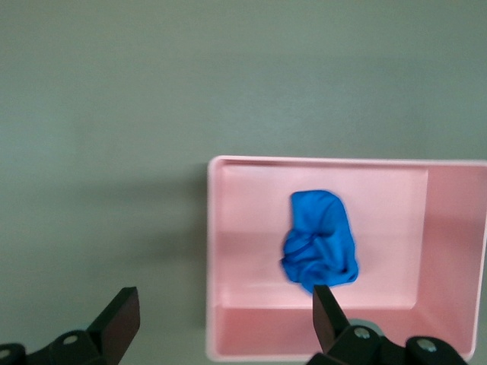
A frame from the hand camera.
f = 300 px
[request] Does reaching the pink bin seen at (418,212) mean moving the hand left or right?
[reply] Right
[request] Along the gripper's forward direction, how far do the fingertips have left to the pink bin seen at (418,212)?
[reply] 10.3 inches
